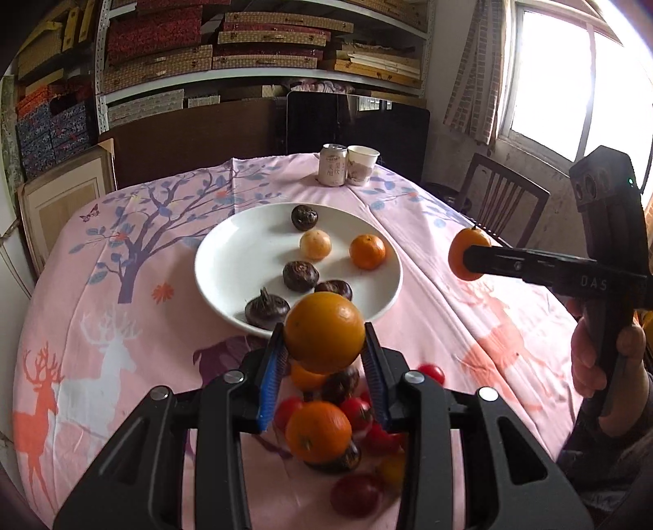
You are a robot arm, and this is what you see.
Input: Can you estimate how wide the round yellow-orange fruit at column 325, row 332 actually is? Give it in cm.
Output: My estimate is 3.5 centimetres.
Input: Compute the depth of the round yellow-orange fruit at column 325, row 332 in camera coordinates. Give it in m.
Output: Somewhere near 0.095 metres.
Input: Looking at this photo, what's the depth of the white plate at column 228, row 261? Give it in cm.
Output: That's 31.3 centimetres.
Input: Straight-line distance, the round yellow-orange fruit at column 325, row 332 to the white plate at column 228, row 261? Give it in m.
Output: I'd say 0.253 metres.
